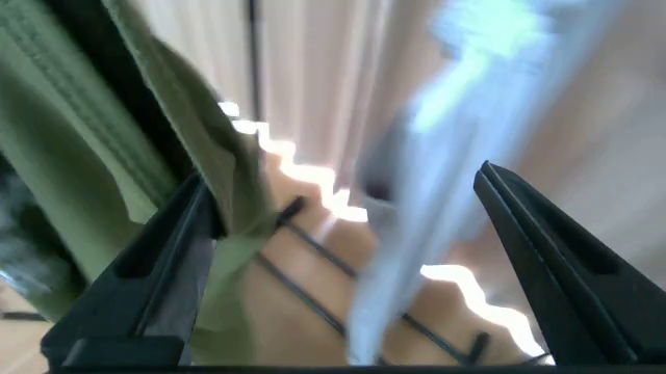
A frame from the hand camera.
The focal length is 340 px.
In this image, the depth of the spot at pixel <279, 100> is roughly 963 mm.
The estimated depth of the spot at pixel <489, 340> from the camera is 947 mm.
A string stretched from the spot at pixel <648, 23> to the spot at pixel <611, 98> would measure 107 mm.
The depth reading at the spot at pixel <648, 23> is 429 mm.
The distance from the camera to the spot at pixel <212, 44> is 962 mm.
